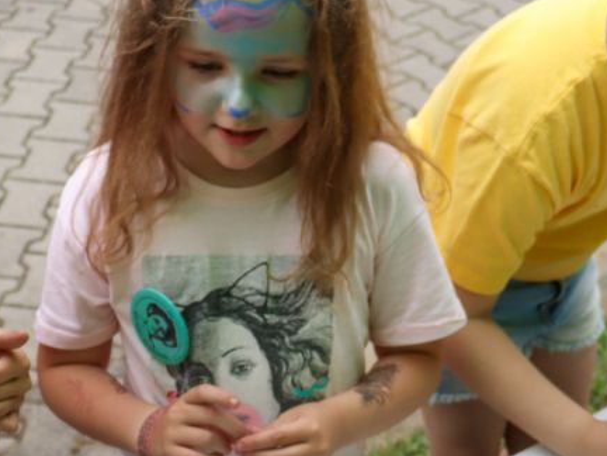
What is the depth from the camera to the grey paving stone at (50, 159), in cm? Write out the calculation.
Edges: (19, 175), (88, 140)
Physical span parallel to the image plane: about 26.9 cm
Apparent span = sqrt((88 - 19)^2 + (175 - 140)^2) = 77 px
Focal length: about 1160 px
Depth = focal length * physical span / apparent span = 1160 * 26.9 / 77 = 405.2 cm
